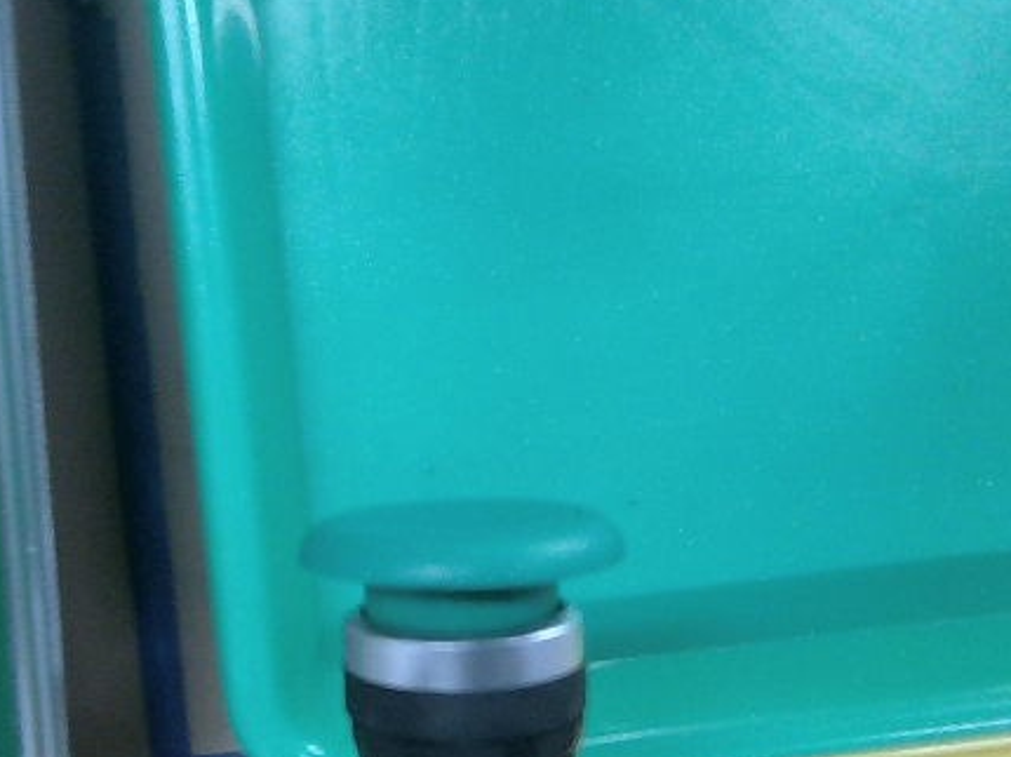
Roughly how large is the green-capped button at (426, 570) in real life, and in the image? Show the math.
Real size ≈ 3.6 cm
Edge pixels: (313, 570), (593, 570)
Size in pixels = 593 − 313 = 280 px
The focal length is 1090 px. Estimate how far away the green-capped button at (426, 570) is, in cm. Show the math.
Depth = focal length × real size ÷ size in pixels = 1090 × 3.6 ÷ 280 = 14.0 cm
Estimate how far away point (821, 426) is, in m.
0.253
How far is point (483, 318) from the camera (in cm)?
24.6
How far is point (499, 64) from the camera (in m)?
0.237
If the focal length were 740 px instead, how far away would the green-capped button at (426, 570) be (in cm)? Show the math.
Depth = focal length × real size ÷ size in pixels = 740 × 3.6 ÷ 280 = 9.5 cm
